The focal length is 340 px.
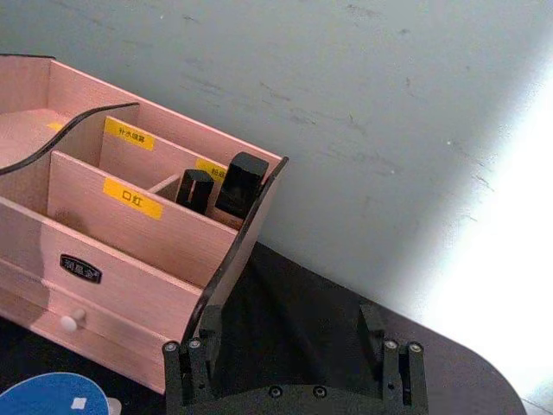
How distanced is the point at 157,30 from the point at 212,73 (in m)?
0.083

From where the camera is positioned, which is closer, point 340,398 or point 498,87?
point 340,398

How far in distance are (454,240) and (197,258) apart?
296mm

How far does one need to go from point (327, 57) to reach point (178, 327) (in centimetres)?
29.8

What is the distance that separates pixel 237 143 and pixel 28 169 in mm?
175

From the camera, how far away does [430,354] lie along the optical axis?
37.5 centimetres

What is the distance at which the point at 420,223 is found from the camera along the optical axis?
39.4cm

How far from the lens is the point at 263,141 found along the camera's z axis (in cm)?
40.8

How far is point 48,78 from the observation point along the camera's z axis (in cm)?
36.0

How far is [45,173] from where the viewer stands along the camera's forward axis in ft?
0.859

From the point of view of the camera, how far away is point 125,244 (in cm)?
27.4

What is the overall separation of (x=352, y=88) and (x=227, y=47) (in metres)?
0.148

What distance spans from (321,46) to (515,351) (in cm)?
43.5

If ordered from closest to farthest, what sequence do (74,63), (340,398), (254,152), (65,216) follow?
(340,398) → (65,216) → (254,152) → (74,63)

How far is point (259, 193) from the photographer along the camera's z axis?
26.4cm

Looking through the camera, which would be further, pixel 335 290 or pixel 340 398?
pixel 335 290

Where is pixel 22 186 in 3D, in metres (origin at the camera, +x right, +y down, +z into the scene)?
(-0.184, -0.016, 0.245)

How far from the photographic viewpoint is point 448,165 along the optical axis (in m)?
0.365

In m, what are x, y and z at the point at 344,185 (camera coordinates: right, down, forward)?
(0.082, -0.026, 0.402)

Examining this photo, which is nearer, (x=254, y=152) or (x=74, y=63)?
(x=254, y=152)

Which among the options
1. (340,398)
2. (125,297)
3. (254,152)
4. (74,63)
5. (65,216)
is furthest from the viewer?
(74,63)

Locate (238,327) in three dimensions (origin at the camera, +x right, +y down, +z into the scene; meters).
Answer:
(-0.033, 0.109, 0.310)

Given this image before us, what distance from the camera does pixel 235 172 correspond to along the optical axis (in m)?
0.253
